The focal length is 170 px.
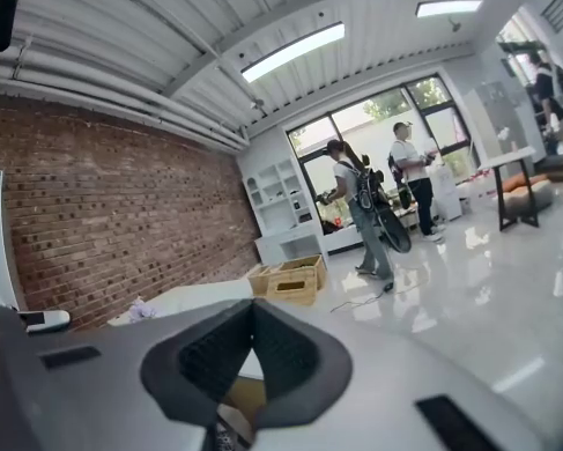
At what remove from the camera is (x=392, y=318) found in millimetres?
1205

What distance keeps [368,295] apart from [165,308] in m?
1.74

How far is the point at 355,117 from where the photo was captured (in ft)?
9.69

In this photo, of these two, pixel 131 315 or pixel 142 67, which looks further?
pixel 142 67

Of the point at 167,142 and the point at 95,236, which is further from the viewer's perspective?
the point at 167,142

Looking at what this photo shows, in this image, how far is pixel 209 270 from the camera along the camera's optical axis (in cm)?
192.2

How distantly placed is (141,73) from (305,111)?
8.820 feet

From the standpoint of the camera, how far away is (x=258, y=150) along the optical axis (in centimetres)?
326.4

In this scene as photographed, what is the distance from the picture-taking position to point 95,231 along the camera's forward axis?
2.815 feet

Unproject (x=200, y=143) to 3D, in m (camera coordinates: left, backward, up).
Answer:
(1.253, -2.380, 1.286)

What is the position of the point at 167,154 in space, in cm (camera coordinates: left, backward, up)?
(135.0, -170.4, 84.5)

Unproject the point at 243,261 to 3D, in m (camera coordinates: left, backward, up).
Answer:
(0.572, -2.607, -0.563)

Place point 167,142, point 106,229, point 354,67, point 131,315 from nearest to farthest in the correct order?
point 131,315
point 106,229
point 167,142
point 354,67

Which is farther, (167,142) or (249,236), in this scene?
(249,236)

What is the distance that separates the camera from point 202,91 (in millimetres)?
1776

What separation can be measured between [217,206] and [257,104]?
1524 mm

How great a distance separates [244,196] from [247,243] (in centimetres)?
95.6

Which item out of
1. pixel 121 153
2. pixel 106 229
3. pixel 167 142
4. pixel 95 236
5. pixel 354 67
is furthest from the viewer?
pixel 354 67

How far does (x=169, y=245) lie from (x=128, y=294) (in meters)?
0.60

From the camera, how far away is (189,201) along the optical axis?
6.194 ft

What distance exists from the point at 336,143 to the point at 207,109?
1.94 m

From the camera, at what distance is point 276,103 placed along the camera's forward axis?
2.72m

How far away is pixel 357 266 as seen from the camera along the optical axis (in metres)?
2.38
